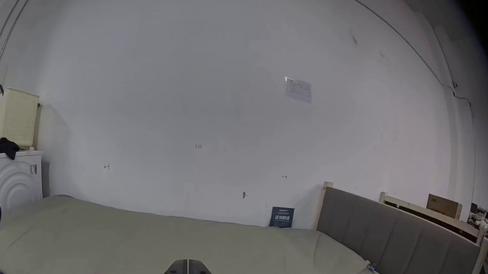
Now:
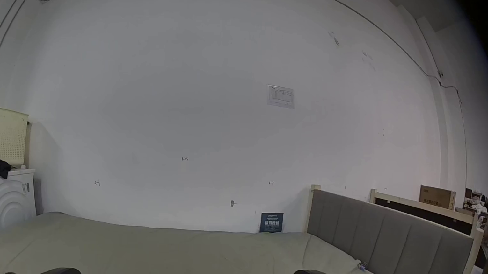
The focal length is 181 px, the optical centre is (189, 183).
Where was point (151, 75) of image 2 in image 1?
[167, 61]
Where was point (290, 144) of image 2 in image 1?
[305, 139]
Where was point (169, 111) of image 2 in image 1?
[184, 97]
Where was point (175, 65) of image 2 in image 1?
[192, 52]
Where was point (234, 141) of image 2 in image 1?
[250, 131]
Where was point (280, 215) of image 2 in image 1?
[291, 210]
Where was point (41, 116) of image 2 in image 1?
[52, 98]
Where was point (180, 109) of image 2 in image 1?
[196, 96]
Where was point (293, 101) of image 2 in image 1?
[310, 96]
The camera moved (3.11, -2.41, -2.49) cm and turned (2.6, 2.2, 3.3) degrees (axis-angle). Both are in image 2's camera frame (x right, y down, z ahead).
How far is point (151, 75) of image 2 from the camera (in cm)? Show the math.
Match in image 1: (167, 61)
Lens distortion: too large to triangulate
Depth by eye ≈ 114.7 cm
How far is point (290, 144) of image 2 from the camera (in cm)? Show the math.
Match in image 1: (305, 139)
Lens distortion: too large to triangulate
Depth by eye ≈ 115.4 cm
